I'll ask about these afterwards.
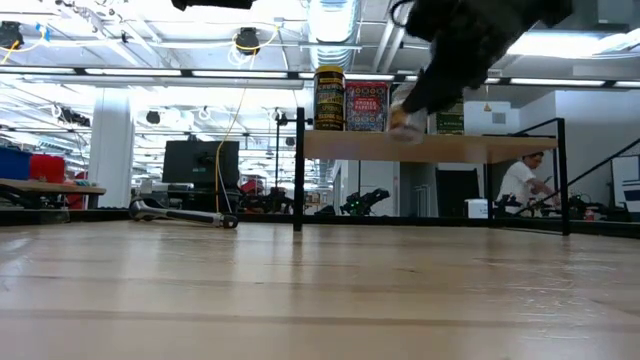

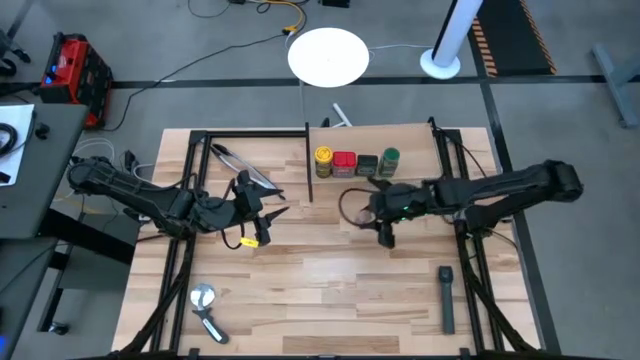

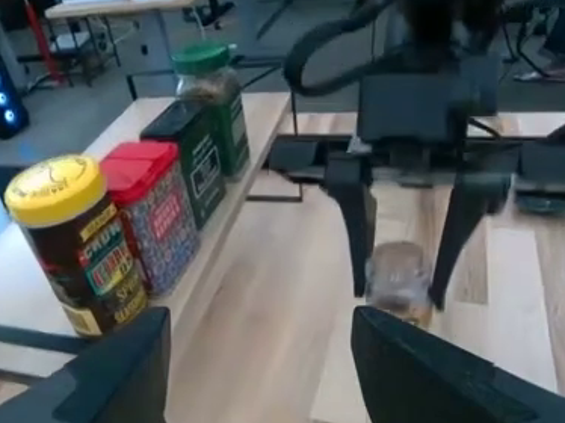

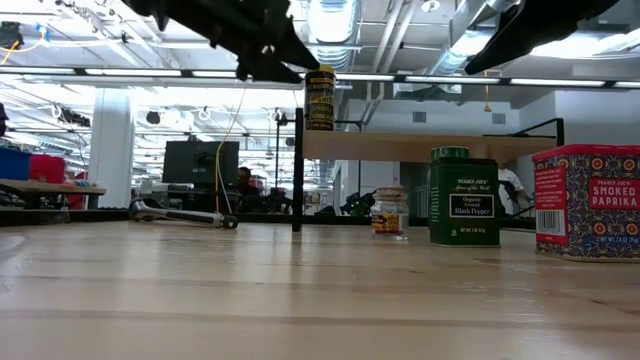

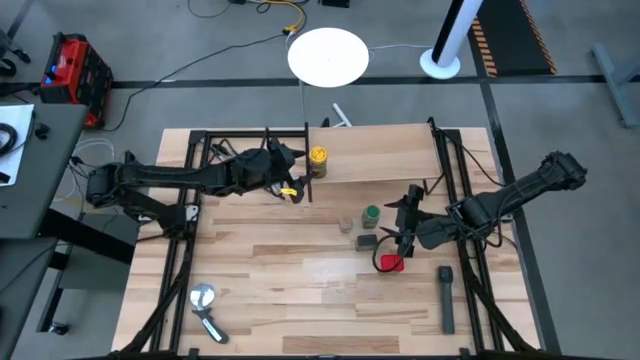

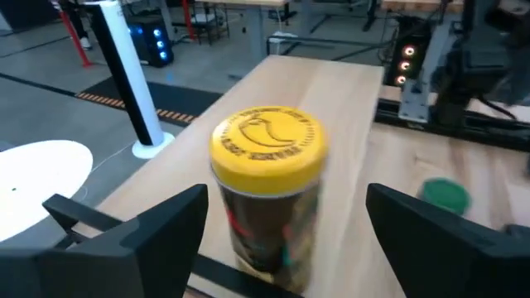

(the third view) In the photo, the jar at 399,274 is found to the right of the gripper.
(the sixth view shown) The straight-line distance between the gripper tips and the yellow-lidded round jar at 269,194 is 1.3cm.
